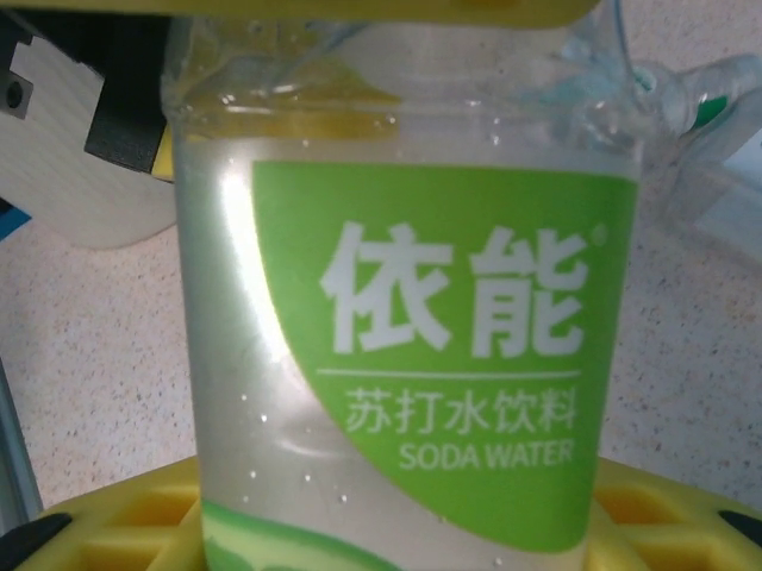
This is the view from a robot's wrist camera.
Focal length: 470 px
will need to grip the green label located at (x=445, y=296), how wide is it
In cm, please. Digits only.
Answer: 3.9
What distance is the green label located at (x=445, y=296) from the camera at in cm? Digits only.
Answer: 5.1
